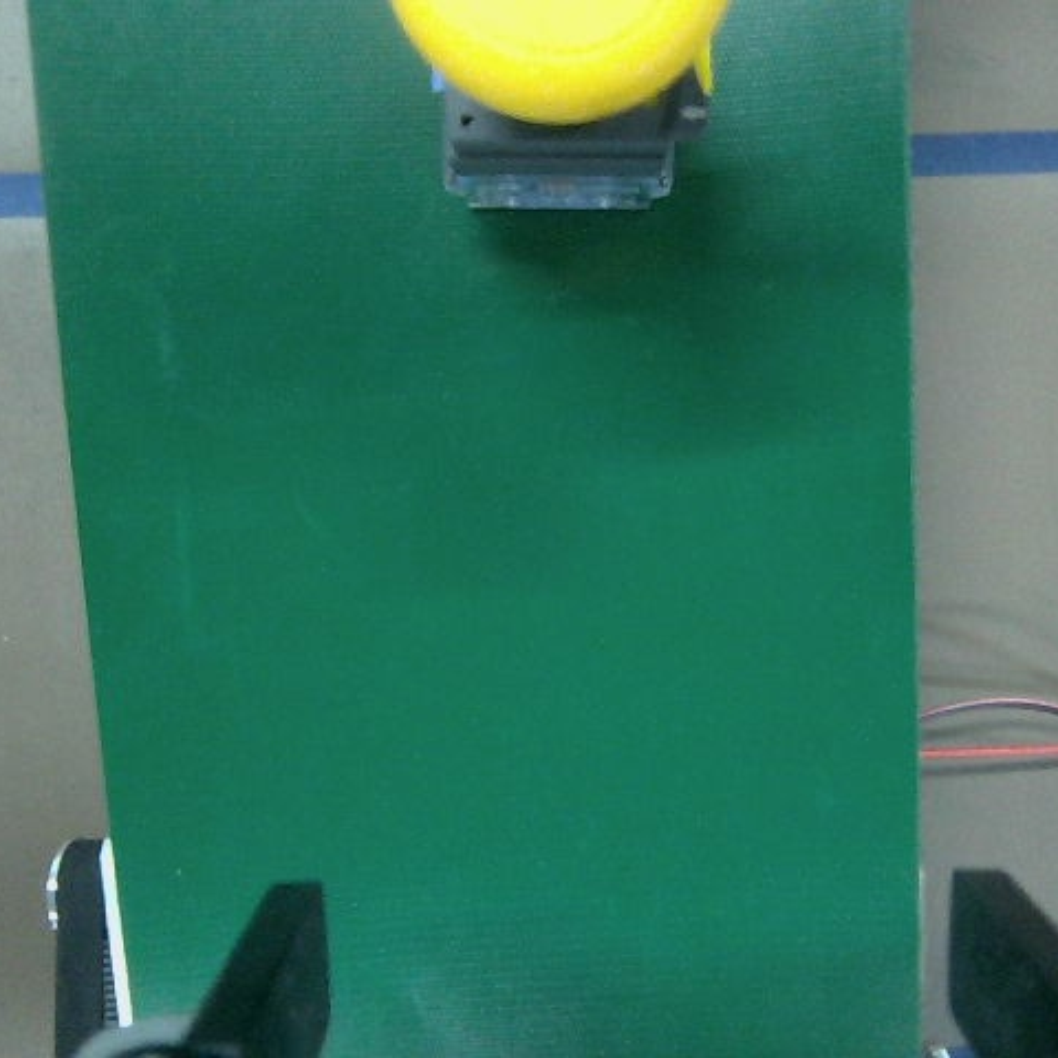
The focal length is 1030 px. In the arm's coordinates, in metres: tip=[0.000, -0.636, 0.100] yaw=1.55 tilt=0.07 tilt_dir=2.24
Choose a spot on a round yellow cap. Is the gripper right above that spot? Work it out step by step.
Round yellow cap: pixel (538, 60)
Spot straight below the gripper: (611, 831)
Offset right in the image ≈ -0.013 m
Offset up in the image ≈ 0.114 m
Image right, in the arm's axes = (cos(yaw), sin(yaw)) = (cos(1.55), sin(1.55)) = (0.021, 1.000)
Image up, in the arm's axes = (-sin(yaw), cos(yaw)) = (-1.000, 0.021)
Move = offset right × image right + offset up × image up = -0.013 × (0.021, 1.000) + 0.114 × (-1.000, 0.021) = (-0.114, -0.011) m
Target = tip + move = (0.000, -0.636) + (-0.114, -0.011) = (-0.114, -0.647) m
Distance to move = √((-0.114)² + (-0.011)²) = 0.115 m
Lined up (within 0.02 m)? 0.115 ≥ 0.02, so no
